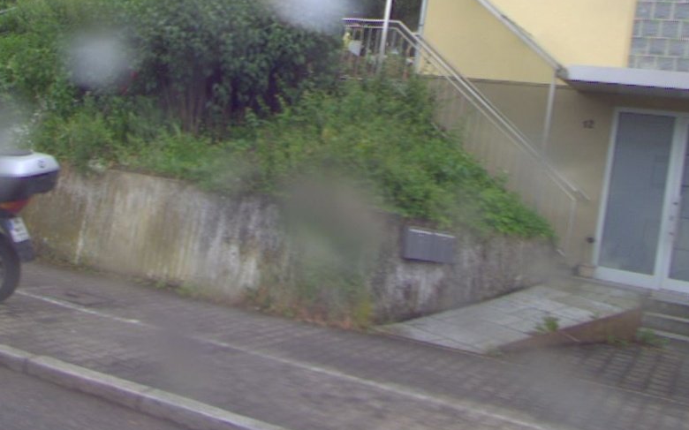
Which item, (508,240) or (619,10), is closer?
(508,240)

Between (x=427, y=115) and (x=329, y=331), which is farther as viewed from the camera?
(x=427, y=115)

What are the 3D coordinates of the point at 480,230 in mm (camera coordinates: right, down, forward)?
(1506, 150, 10186)

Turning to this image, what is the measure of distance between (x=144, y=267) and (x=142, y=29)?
10.5 feet

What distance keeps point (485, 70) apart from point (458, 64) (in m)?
0.43

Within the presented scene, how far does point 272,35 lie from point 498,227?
3628 millimetres

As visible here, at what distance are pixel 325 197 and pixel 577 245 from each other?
16.5 ft

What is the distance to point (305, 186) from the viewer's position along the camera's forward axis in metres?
9.52

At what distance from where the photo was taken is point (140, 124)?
1093 centimetres

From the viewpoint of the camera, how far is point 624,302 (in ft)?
34.6

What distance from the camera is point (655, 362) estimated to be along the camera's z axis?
925 cm

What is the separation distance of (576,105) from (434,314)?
4829 millimetres

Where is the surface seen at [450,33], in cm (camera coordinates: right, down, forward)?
(162, -275, 1380)

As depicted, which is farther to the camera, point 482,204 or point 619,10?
point 619,10

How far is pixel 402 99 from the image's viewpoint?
1248 cm

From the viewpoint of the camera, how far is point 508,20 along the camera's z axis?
12.0m

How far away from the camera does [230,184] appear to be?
961 centimetres

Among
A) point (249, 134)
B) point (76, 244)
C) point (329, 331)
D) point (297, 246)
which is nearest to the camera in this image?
point (329, 331)

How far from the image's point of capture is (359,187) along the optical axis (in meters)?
9.35

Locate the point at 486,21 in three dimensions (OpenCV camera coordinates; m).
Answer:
(2.14, -2.87, 13.60)

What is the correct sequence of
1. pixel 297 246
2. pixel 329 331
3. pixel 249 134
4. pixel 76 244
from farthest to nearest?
1. pixel 249 134
2. pixel 76 244
3. pixel 297 246
4. pixel 329 331

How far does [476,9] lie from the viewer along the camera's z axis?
1366cm

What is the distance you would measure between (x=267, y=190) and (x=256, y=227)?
1.43 ft
